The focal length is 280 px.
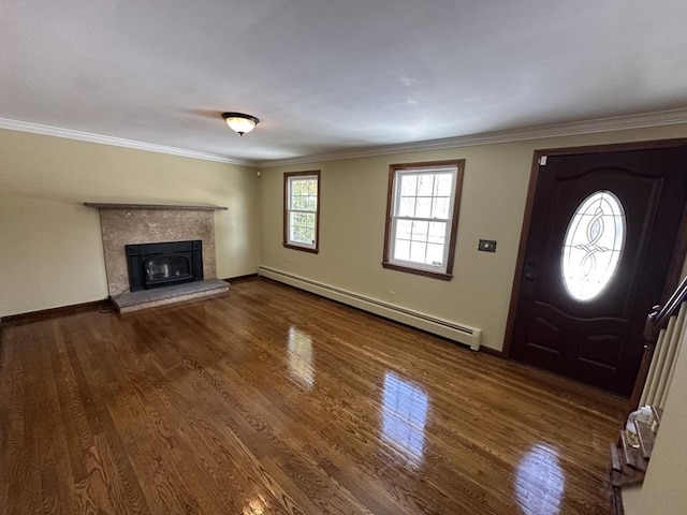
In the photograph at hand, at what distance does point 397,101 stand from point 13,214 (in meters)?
4.48

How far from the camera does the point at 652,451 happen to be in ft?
4.29

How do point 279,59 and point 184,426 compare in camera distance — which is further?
point 184,426

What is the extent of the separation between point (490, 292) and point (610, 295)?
965 mm

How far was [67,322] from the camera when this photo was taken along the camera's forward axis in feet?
11.5

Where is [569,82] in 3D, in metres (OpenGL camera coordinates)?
(1.41, 1.10, -1.74)

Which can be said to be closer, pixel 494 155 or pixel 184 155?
pixel 494 155

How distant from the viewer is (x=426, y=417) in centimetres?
214

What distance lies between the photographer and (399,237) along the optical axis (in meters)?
3.84

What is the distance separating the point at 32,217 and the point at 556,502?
5.58 m

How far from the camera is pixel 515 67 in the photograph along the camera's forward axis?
1.60 metres

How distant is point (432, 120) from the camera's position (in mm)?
2607

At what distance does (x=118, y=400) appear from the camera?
217cm

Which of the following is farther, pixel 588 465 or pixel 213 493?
pixel 588 465

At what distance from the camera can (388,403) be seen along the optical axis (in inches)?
90.0

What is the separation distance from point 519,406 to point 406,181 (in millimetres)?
2728

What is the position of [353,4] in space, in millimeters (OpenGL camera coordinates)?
(42, 1049, -1159)

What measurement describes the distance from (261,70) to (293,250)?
12.1 feet

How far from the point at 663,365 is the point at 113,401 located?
11.9 feet

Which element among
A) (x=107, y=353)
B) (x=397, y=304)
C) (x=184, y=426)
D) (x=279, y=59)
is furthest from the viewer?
(x=397, y=304)

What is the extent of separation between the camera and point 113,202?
3.99m

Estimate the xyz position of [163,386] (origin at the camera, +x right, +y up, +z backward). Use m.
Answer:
(-1.52, -1.09, -2.36)

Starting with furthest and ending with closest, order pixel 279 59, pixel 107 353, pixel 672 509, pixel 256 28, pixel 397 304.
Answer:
1. pixel 397 304
2. pixel 107 353
3. pixel 279 59
4. pixel 256 28
5. pixel 672 509
